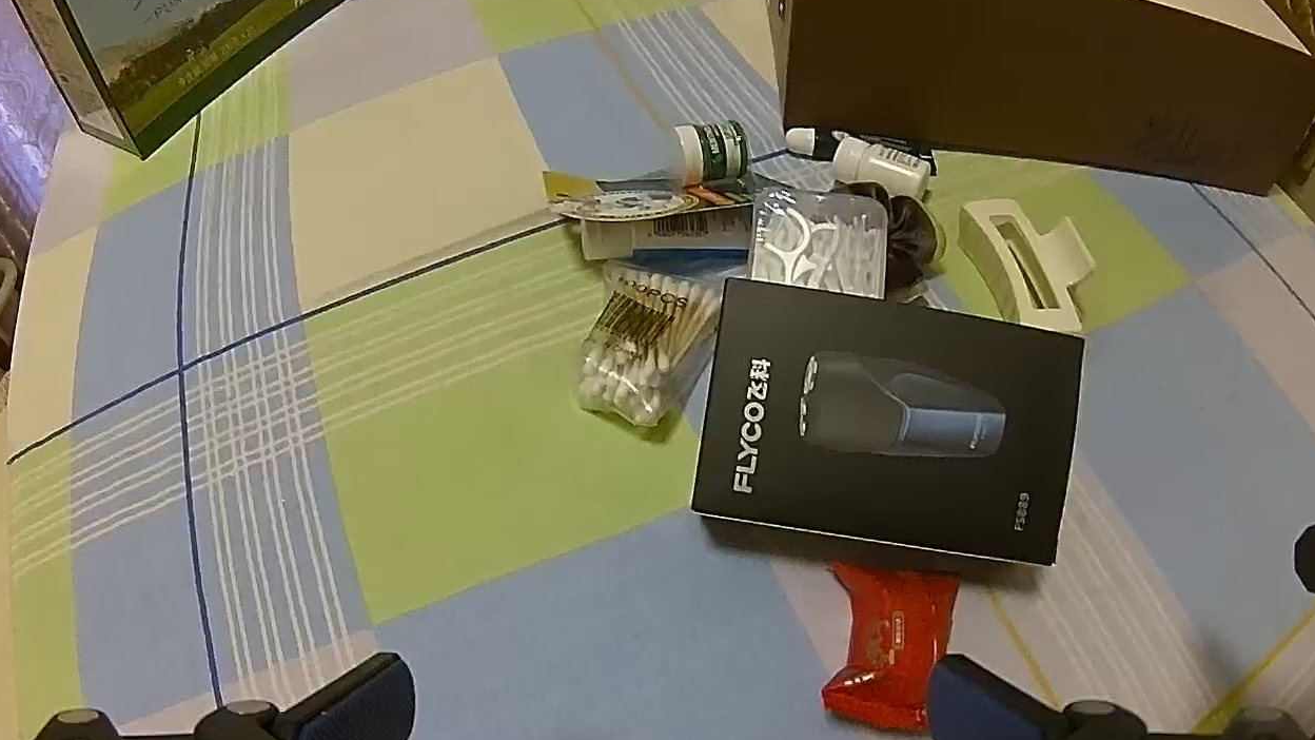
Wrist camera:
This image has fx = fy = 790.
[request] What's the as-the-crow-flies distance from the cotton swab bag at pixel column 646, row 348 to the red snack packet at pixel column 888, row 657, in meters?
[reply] 0.147 meters
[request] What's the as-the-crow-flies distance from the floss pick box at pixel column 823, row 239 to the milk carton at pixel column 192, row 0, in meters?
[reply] 0.454 meters
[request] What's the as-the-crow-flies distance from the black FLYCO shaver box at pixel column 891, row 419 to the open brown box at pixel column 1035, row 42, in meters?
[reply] 0.246 meters
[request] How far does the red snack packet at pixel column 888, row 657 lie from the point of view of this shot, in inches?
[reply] 9.2 inches
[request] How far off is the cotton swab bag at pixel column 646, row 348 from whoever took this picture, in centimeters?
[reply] 30.2 centimeters
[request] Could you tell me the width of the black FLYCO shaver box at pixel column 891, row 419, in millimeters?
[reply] 78 millimeters
